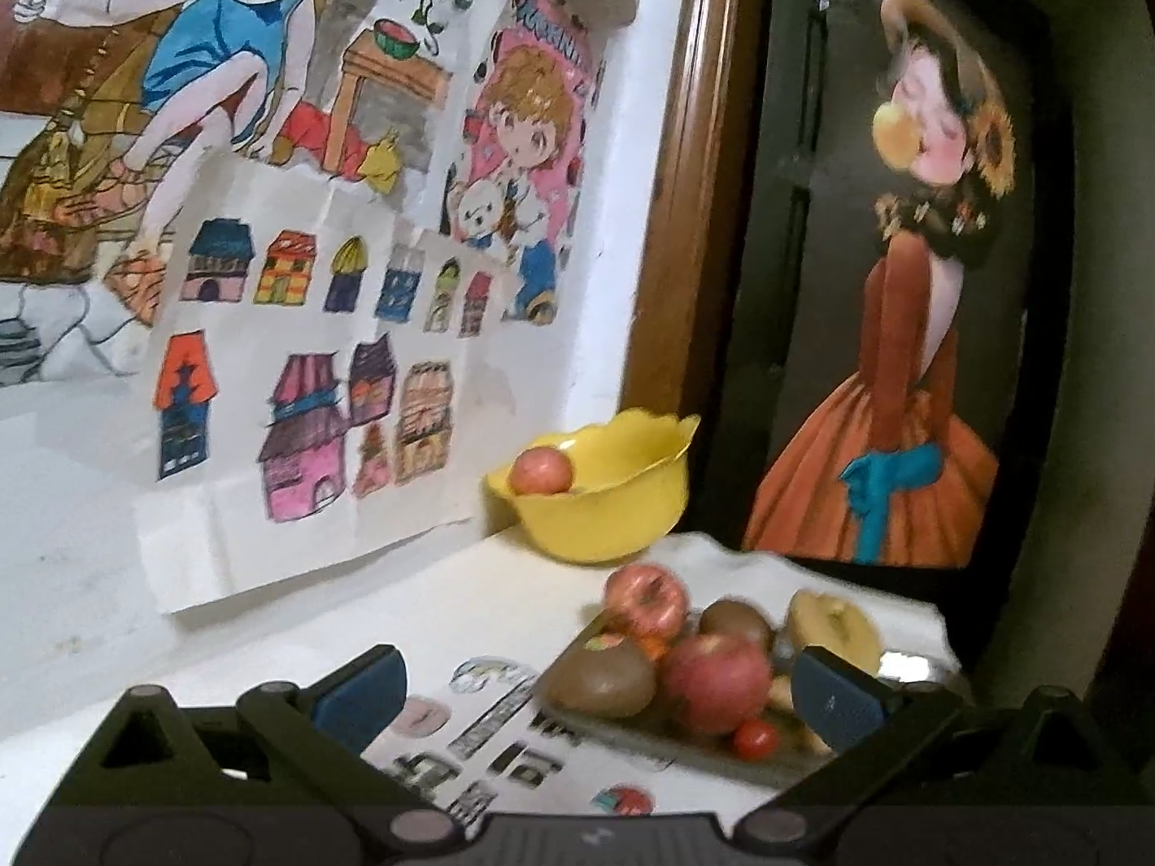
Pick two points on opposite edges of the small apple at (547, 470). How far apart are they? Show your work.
Real size ≈ 6.5 cm
Edge pixels: (510, 470), (573, 470)
Size in the image = 573 - 510 = 63 px
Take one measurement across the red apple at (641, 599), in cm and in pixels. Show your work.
Real size ≈ 6.1 cm
Edge pixels: (604, 596), (688, 605)
Size in the image = √((688 - 604)² + (605 - 596)²) = 84 px
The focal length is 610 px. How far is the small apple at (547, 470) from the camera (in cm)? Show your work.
Depth = focal length · real size / size in the image = 610 · 6.5 / 63 = 62.9 cm
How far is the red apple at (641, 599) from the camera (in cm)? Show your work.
Depth = focal length · real size / size in the image = 610 · 6.1 / 84 = 44.3 cm
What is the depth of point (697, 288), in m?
0.71
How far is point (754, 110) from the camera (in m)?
0.82
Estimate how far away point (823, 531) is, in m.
1.05
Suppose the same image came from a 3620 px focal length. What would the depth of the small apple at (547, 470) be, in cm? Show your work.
Depth = focal length · real size / size in the image = 3620 · 6.5 / 63 = 373.5 cm
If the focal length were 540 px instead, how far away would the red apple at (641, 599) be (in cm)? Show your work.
Depth = focal length · real size / size in the image = 540 · 6.1 / 84 = 39.2 cm
